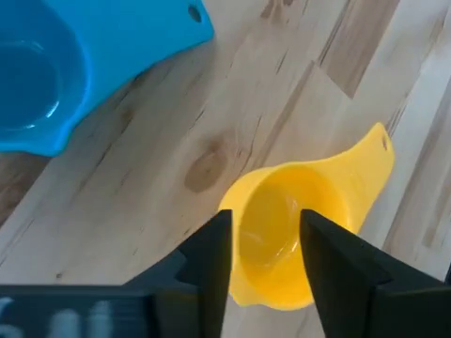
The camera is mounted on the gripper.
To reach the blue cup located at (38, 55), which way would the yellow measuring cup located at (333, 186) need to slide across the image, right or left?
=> left
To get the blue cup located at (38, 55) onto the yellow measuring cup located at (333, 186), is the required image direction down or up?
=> down
